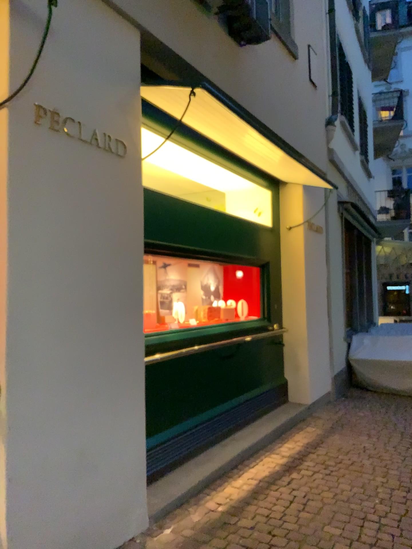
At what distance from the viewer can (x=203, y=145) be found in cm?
423

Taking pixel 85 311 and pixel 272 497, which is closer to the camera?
pixel 85 311

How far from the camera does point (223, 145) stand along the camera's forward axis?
4.12 metres

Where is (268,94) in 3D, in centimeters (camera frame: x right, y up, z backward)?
(65, 180, -475)

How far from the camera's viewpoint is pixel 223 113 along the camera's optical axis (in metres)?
3.26

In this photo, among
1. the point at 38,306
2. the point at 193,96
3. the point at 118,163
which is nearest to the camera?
the point at 38,306

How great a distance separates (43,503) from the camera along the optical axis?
2.16 meters

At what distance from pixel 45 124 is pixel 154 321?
2.12 meters

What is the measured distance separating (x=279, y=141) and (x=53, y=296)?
2462mm

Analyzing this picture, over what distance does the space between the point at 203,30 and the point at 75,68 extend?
1658 millimetres

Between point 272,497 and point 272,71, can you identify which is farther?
point 272,71

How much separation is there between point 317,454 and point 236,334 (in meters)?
1.37

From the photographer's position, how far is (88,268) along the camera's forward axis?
8.20ft

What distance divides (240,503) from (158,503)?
56 cm

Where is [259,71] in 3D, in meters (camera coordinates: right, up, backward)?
(0.55, 1.99, -4.61)

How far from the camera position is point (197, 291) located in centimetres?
484

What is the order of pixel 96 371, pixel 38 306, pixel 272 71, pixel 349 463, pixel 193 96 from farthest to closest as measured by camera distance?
pixel 272 71, pixel 349 463, pixel 193 96, pixel 96 371, pixel 38 306

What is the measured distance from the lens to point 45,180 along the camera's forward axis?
2260mm

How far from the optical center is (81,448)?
2.39 meters

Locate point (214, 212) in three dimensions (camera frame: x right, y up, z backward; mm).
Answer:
(91, 540, -4414)

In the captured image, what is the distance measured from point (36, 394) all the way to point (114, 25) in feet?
7.11

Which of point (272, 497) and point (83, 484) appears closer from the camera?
point (83, 484)

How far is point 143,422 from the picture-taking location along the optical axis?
2936 millimetres
